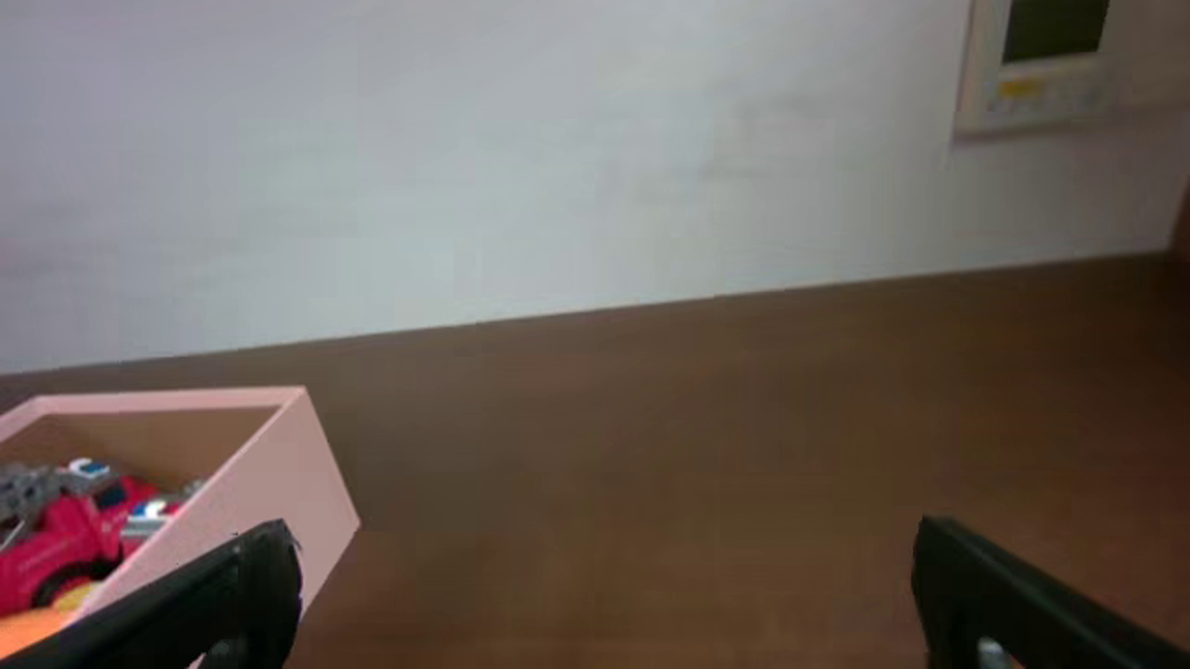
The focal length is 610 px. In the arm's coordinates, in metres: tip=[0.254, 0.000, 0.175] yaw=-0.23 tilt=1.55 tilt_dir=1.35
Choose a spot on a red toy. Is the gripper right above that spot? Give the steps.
Red toy: at (67, 530)
Where the gripper would land: below the picture
Gap right in the picture ≈ -0.307 m
Gap up in the picture ≈ 0.174 m
Picture right, in the arm's axes = (cos(yaw), sin(yaw)) = (cos(-0.23), sin(-0.23)) = (0.974, -0.228)
Picture up, in the arm's axes = (-sin(yaw), cos(yaw)) = (0.228, 0.974)
Move = gap right × picture right + gap up × picture up = -0.307 × (0.974, -0.228) + 0.174 × (0.228, 0.974) = (-0.259, 0.239) m
Goal = tip + move = (0.254, 0.000) + (-0.259, 0.239) = (-0.005, 0.239) m
Distance to move = √((-0.259)² + 0.239²) = 0.352 m
Lined up (within 0.02 m)? 0.352 ≥ 0.02, so no
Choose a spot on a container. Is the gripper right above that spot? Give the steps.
Container: at (261, 472)
Where the gripper would land: below the picture
Gap right in the picture ≈ -0.181 m
Gap up in the picture ≈ 0.168 m
Picture right, in the arm's axes = (cos(yaw), sin(yaw)) = (cos(-0.23), sin(-0.23)) = (0.974, -0.228)
Picture up, in the arm's axes = (-sin(yaw), cos(yaw)) = (0.228, 0.974)
Move = gap right × picture right + gap up × picture up = -0.181 × (0.974, -0.228) + 0.168 × (0.228, 0.974) = (-0.138, 0.205) m
Goal = tip + move = (0.254, 0.000) + (-0.138, 0.205) = (0.116, 0.205) m
Distance to move = √((-0.138)² + 0.205²) = 0.247 m
Lined up (within 0.02 m)? 0.247 ≥ 0.02, so no
